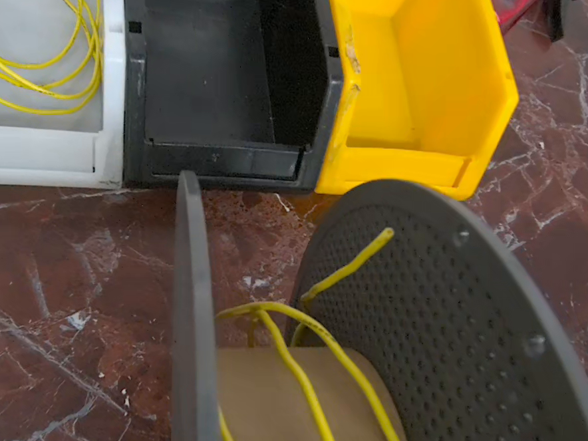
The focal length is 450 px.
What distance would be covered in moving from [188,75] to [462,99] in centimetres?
19.4

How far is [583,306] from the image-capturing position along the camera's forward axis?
397 mm

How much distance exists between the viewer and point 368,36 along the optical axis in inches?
16.13

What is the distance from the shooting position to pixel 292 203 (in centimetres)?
32.5

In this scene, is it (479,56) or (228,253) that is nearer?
(228,253)

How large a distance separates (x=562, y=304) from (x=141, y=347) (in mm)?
326

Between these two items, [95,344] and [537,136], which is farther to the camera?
[537,136]

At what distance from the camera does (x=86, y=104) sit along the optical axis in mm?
283

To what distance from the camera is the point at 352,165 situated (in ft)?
0.987

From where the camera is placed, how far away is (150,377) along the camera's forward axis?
242 mm

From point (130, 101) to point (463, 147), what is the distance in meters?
0.232

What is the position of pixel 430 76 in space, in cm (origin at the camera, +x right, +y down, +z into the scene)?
(9.8, -9.9, 38.5)

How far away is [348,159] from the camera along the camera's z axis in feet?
0.978

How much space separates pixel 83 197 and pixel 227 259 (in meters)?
0.099

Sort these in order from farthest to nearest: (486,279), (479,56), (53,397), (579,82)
(579,82), (479,56), (53,397), (486,279)

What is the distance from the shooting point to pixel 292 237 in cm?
31.5

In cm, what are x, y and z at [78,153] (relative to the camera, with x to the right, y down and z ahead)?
(-11.9, -3.4, 23.4)

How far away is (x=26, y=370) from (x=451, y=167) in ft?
0.971

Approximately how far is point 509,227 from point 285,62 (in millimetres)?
218

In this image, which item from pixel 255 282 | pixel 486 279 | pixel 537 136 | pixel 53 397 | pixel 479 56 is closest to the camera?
pixel 486 279

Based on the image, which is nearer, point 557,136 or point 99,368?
point 99,368

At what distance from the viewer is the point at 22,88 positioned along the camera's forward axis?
267 millimetres

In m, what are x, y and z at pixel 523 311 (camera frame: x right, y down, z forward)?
(0.046, 0.019, 0.102)
